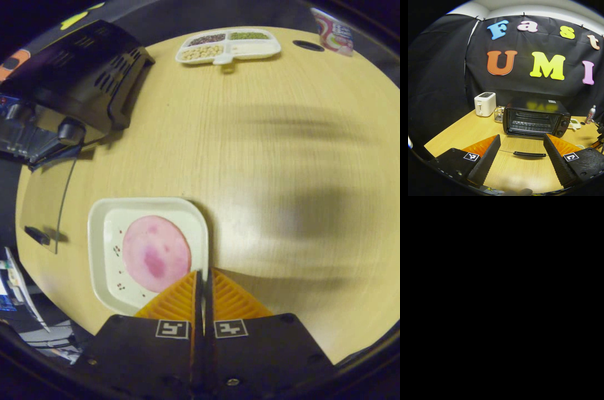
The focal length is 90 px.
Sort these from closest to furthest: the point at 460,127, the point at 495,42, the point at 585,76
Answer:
the point at 460,127 < the point at 585,76 < the point at 495,42

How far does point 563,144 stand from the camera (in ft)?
0.271

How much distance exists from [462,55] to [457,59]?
0.074m

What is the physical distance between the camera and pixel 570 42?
1.733ft

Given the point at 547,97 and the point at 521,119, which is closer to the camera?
the point at 521,119

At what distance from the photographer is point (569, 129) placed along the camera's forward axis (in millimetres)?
422

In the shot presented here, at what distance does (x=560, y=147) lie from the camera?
7.7 cm

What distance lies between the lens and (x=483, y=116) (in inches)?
24.71

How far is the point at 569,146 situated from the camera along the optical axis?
0.073 metres

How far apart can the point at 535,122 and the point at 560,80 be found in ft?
1.660

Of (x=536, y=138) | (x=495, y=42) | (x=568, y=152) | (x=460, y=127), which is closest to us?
(x=568, y=152)

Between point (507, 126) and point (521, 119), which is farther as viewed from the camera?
point (521, 119)

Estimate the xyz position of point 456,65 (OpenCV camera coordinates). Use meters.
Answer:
(-0.509, -0.360, 0.704)

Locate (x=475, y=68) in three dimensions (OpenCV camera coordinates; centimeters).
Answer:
(-33.1, -34.1, 83.8)

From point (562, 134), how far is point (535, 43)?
87.1 cm

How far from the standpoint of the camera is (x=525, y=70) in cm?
74.2

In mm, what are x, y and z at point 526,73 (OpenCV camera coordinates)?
(182, -257, 746)

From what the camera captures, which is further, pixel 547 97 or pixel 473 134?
pixel 547 97

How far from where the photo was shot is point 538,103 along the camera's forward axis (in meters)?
0.447

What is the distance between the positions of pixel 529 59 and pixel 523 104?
52.6 centimetres

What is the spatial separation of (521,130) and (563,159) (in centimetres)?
39.0

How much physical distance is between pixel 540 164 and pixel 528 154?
0.243 ft

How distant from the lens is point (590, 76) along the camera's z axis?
533 millimetres
